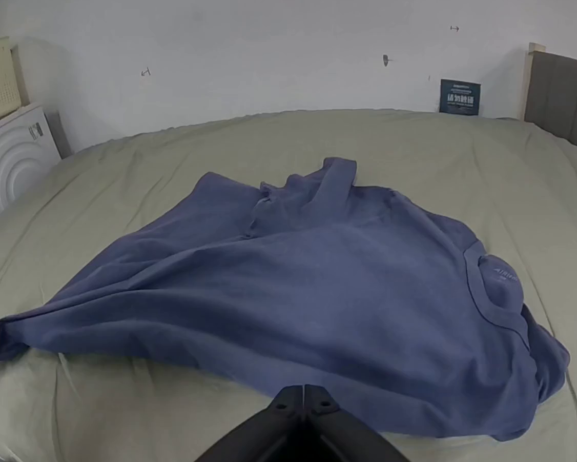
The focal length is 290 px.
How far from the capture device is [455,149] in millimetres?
571

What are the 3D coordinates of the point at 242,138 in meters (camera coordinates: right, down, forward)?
(-0.128, -0.254, 0.772)

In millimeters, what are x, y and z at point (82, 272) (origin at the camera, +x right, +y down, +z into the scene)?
(-302, 52, 356)

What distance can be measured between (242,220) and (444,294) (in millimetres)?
279

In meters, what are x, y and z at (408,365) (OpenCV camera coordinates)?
(0.090, 0.099, 0.189)

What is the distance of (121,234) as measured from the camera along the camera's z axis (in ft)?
1.44

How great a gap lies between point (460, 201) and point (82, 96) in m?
1.63

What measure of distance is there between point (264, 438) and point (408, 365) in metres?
0.16

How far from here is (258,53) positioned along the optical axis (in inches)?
39.35

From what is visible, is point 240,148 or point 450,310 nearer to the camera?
point 450,310

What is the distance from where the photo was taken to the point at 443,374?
6.91 inches

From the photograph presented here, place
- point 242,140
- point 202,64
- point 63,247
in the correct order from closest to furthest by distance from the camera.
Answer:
point 63,247 < point 242,140 < point 202,64

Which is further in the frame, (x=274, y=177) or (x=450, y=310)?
(x=274, y=177)

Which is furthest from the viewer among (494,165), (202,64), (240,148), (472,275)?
(202,64)

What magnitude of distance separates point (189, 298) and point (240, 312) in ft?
0.17

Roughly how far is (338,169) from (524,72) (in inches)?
43.48

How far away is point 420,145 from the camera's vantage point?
1.980 ft

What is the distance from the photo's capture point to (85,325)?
0.823 ft

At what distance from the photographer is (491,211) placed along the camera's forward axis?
0.38 metres

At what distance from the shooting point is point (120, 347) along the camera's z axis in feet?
0.76

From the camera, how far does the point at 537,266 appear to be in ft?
0.91

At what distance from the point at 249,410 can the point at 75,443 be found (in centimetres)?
18.0

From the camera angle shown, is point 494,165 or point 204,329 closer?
point 204,329
